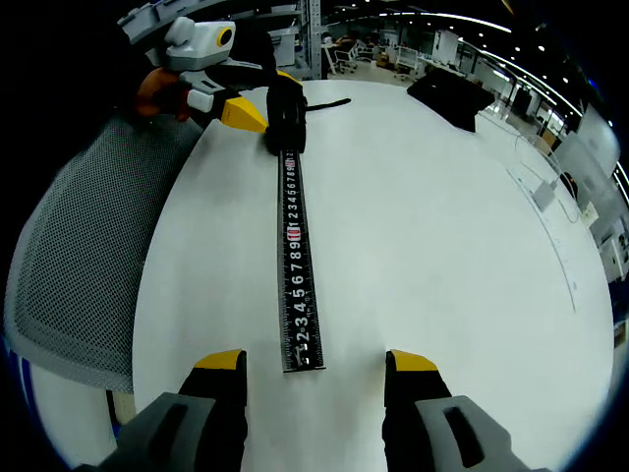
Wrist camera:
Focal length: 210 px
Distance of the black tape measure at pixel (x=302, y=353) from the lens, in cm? Somewhere near 11.8 cm.
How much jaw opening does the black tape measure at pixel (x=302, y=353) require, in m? My estimate is 0.024 m.
